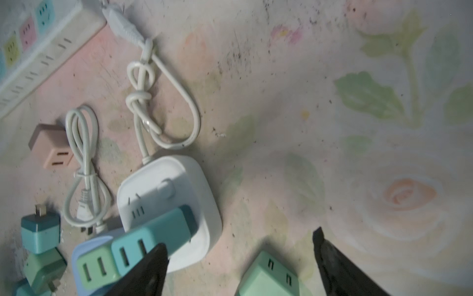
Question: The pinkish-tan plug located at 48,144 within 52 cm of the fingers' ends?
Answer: Yes.

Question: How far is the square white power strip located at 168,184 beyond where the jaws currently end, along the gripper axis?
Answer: 6.5 cm.

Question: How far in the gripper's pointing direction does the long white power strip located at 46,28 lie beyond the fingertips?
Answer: 19.2 cm.

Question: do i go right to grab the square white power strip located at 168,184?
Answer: No.

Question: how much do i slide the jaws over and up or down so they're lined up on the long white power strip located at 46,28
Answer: 24.8 cm to the left; 12.7 cm up.

